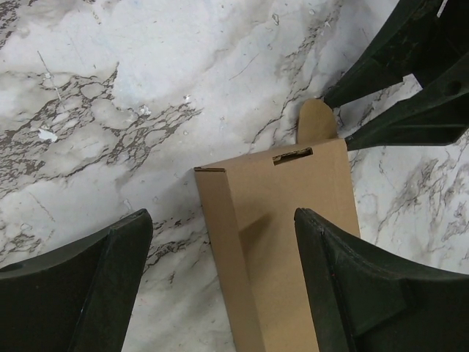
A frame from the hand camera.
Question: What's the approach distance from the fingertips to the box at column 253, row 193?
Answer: 0.013 m

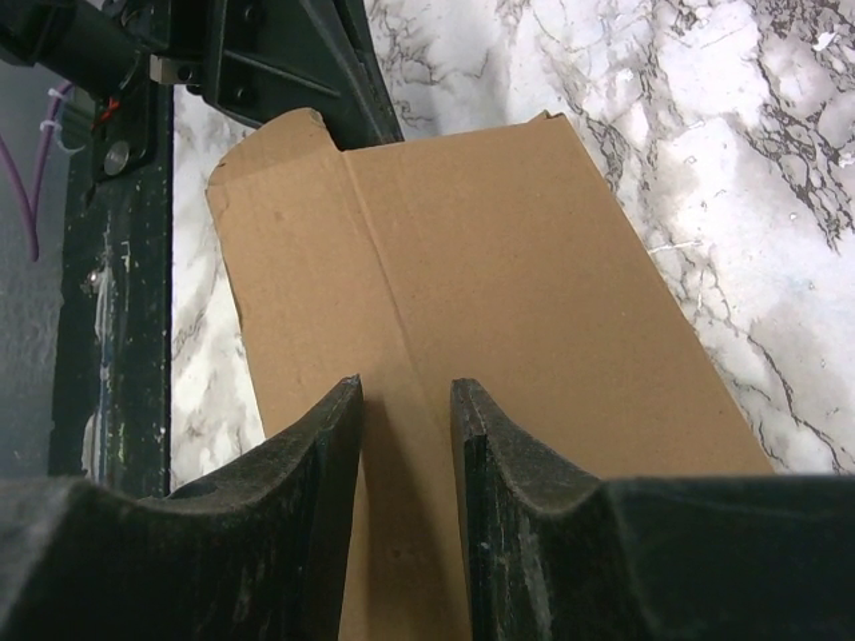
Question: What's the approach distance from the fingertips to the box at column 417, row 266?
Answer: 0.044 m

